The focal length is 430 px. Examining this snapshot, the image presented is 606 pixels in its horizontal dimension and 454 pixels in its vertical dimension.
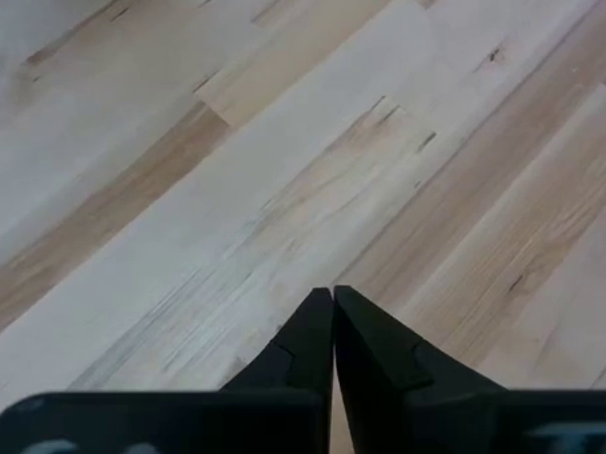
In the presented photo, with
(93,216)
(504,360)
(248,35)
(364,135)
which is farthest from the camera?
(248,35)

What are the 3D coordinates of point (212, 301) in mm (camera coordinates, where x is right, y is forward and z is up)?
(-46, 214, -37)

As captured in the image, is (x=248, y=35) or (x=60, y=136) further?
(x=248, y=35)

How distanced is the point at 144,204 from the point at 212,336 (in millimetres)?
81

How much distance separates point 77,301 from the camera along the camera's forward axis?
21.3cm

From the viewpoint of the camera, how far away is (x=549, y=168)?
246mm

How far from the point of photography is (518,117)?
257 mm

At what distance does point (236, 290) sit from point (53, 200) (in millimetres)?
114

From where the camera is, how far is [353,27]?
27.9 cm

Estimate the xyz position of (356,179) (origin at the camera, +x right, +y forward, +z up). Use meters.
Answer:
(0.029, 0.240, 0.026)

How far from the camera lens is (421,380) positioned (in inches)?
2.40

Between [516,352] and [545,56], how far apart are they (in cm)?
18.6

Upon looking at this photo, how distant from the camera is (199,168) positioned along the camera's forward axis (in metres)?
0.241

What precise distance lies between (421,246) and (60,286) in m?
0.187

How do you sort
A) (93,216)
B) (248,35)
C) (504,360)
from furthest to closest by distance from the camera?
(248,35)
(93,216)
(504,360)

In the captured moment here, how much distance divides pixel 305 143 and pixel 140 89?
0.107 metres

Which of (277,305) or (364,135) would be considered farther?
(364,135)

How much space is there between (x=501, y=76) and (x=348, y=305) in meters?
0.234

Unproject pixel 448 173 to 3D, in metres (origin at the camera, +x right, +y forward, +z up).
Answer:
(0.081, 0.243, 0.030)

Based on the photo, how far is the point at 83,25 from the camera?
0.903 feet

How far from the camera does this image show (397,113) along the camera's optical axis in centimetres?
25.7

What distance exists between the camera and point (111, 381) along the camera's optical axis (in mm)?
200

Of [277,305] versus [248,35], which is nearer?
[277,305]
